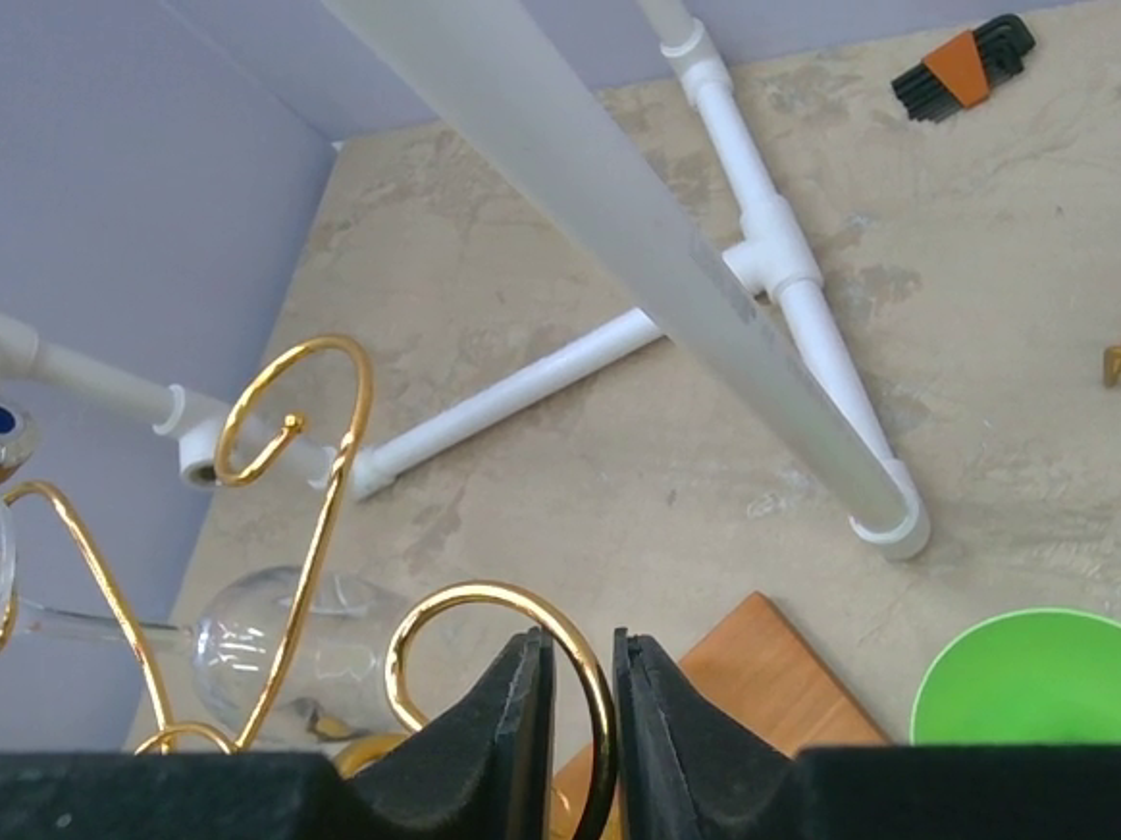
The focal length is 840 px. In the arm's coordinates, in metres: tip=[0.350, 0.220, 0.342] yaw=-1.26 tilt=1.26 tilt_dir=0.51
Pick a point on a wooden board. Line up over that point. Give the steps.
Wooden board: pixel (754, 669)
Spot straight below the gripper: (938, 744)
Gap right in the image ≈ -0.084 m
Gap up in the image ≈ 0.041 m
Image right, in the arm's axes = (cos(yaw), sin(yaw)) = (cos(-1.26), sin(-1.26)) = (0.306, -0.952)
Image up, in the arm's axes = (-sin(yaw), cos(yaw)) = (0.952, 0.306)
Move = gap right · image right + gap up · image up = -0.084 · (0.306, -0.952) + 0.041 · (0.952, 0.306) = (0.013, 0.093) m
New position = tip + move = (0.350, 0.220) + (0.013, 0.093) = (0.363, 0.313) m
Distance to move = √(0.013² + 0.093²) = 0.094 m
Lined up before the move (within 0.02 m)? 0.094 ≥ 0.02, so no
